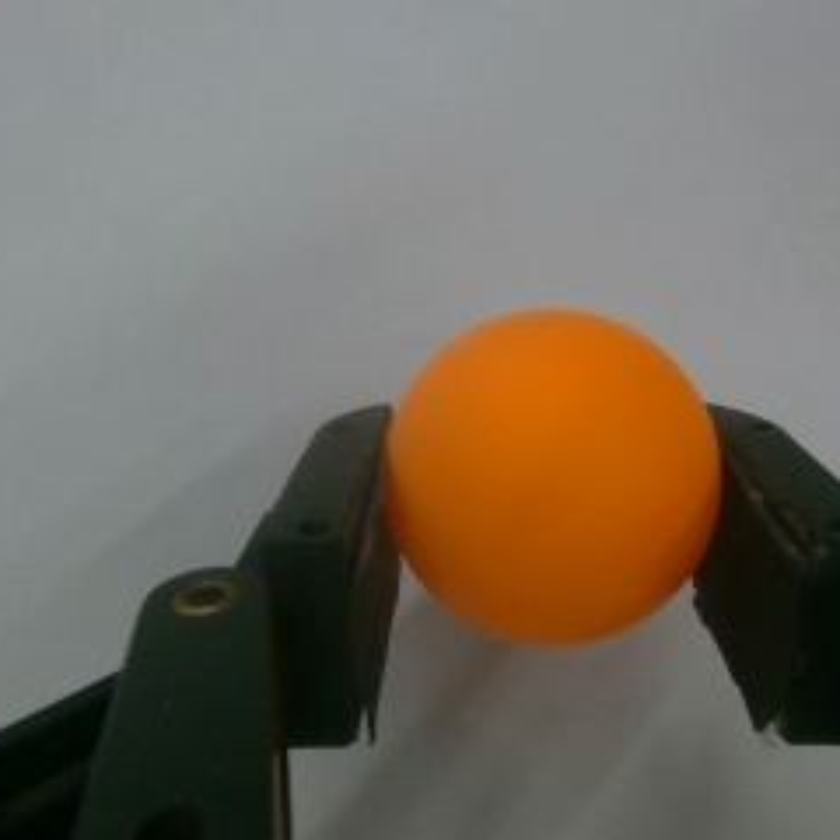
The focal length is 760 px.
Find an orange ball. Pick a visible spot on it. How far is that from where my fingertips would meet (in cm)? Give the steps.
Where the fingertips would meet: at (533, 470), depth ≈ 11.4 cm
Orange ball: at (554, 456), depth ≈ 7.5 cm
Forward = object depth - fingertip depth = 7.5 - 11.4 = -3.9 cm
Right of the fingertips ≈ -0.1 cm
Down from the fingertips ≈ -0.4 cm
Distance = √(forward² + right² + down²) = √((-3.9)² + (-0.1)² + (-0.4)²) = 3.9 cm
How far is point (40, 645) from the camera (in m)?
0.12
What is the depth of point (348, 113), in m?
0.20
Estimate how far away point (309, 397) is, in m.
0.15
